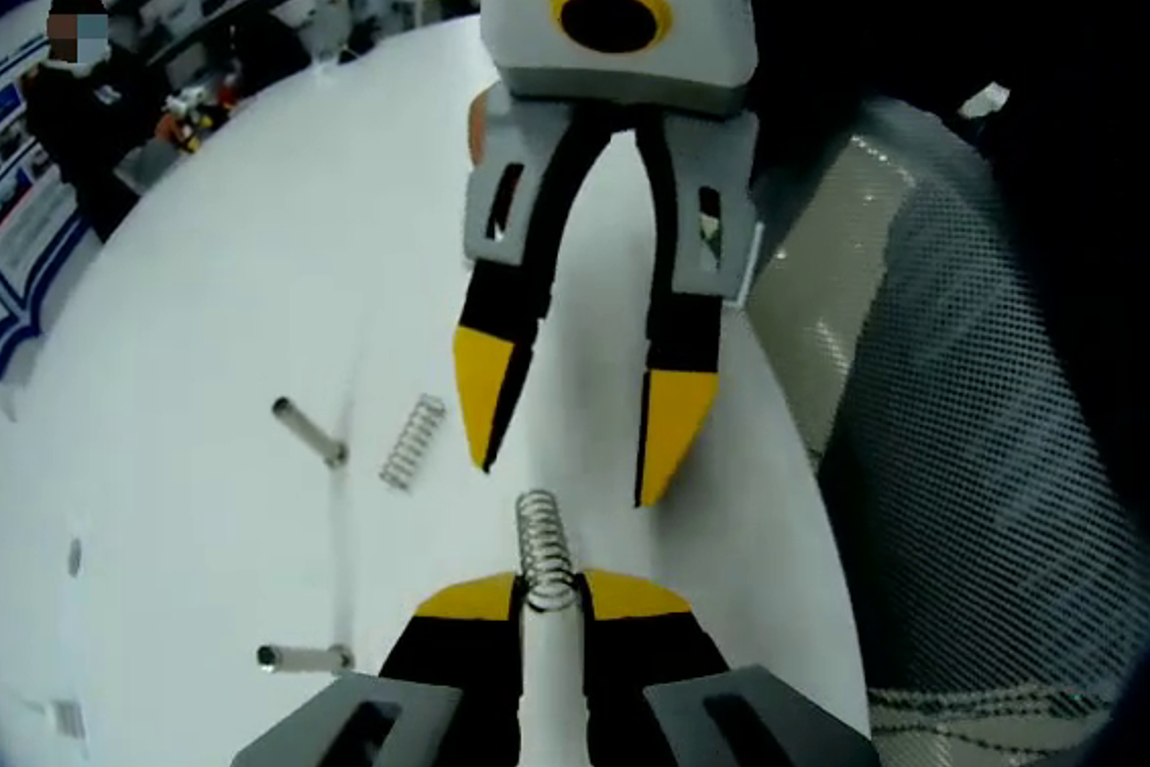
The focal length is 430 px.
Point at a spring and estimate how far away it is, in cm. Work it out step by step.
Pixel: (422, 422)
Endpoints: (391, 486), (436, 396)
Apparent span = √((436 − 391)² + (486 − 396)²) = 101 px
Real span ≈ 5.5 cm
Depth = focal length × real span / apparent span = 430 × 5.5 / 101 = 23.4 cm
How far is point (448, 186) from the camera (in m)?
0.37
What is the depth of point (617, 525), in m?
0.19
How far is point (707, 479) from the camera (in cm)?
19.5
